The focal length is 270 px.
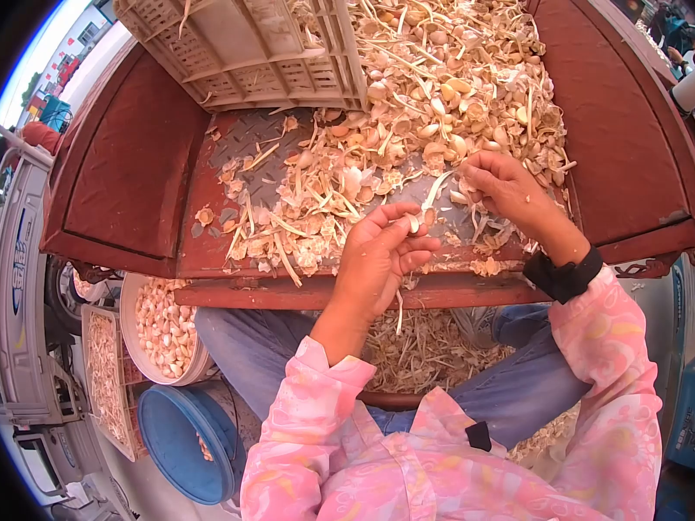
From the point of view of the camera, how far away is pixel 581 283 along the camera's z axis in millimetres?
180

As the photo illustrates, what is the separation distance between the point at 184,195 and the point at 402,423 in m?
0.485

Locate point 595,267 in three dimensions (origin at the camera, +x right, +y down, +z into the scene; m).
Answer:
(0.232, 0.004, 0.169)

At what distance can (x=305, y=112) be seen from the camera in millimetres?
381

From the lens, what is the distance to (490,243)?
290mm

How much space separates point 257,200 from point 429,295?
26.8 centimetres

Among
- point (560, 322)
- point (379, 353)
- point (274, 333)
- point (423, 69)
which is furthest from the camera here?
point (379, 353)

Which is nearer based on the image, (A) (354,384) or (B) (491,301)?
(A) (354,384)

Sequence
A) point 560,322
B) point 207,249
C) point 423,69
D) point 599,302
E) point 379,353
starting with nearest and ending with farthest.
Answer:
point 599,302
point 560,322
point 423,69
point 207,249
point 379,353

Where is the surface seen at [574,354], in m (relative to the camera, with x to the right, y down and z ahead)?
(0.247, 0.103, 0.199)

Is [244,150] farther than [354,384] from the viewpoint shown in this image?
Yes

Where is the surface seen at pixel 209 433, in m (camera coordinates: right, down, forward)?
(-0.274, 0.323, 0.380)

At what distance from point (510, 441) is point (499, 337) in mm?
289

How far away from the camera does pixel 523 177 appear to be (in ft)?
0.675

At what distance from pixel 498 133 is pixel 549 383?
0.329m

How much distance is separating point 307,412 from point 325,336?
0.277 feet

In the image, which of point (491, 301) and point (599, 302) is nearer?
point (599, 302)

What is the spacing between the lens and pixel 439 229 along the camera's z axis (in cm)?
31.5

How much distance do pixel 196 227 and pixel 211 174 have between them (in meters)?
0.094

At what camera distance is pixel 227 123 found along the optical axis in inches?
15.78

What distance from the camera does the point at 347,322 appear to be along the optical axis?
0.767ft

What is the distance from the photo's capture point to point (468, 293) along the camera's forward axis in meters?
0.310

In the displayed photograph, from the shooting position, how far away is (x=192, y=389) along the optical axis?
1.513ft
